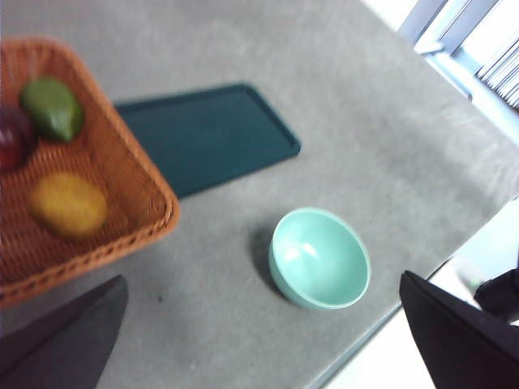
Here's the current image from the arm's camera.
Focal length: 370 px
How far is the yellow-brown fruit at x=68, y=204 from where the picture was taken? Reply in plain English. Depth: 33.3 centimetres.
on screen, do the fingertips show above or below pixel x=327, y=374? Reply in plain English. In the shot, the fingertips are above pixel x=327, y=374.
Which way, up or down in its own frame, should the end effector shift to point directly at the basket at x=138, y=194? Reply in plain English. It's down in the gripper's frame.
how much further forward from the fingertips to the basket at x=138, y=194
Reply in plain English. Approximately 25.5 centimetres.
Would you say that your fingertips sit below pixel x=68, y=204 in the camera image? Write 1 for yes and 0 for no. 1.
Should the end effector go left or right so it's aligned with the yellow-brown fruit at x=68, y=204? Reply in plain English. My answer: left.
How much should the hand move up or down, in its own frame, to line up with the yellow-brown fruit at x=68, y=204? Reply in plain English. Move 5.4 centimetres down.
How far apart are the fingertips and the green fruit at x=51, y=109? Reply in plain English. Close to 36.0 centimetres.
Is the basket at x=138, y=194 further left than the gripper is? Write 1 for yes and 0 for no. 1
